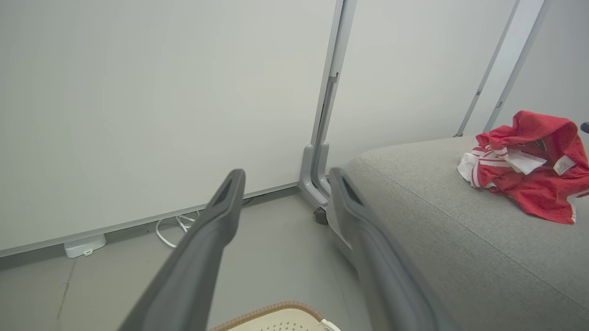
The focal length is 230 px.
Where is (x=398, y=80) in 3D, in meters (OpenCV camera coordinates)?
(0.429, -0.322, 0.926)

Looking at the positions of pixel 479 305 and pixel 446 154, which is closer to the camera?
pixel 479 305

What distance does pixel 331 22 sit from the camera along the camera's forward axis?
67.3 centimetres

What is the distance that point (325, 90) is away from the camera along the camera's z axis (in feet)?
2.549

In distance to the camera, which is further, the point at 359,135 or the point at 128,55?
the point at 359,135

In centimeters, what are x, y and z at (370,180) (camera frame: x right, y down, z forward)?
(17.8, 5.4, 53.0)

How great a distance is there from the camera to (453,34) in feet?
3.118

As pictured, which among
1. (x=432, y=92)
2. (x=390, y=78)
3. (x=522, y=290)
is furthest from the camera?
(x=432, y=92)

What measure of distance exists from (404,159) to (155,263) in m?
0.710

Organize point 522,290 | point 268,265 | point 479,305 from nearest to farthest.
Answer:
point 522,290 → point 479,305 → point 268,265

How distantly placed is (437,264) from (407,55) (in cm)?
79.9

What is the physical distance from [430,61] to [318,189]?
73.9 centimetres

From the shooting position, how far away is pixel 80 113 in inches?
18.05

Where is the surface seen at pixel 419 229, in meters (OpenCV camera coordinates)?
(0.236, 0.134, 0.419)

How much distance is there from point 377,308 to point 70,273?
807mm

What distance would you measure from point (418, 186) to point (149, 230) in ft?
2.539

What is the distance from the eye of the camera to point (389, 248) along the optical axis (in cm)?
6.0

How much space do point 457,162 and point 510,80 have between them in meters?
1.071

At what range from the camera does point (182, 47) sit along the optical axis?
1.657 ft

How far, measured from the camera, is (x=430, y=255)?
399 millimetres

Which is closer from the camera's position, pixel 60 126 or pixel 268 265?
pixel 60 126

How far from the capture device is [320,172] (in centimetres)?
94.4

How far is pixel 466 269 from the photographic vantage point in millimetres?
351
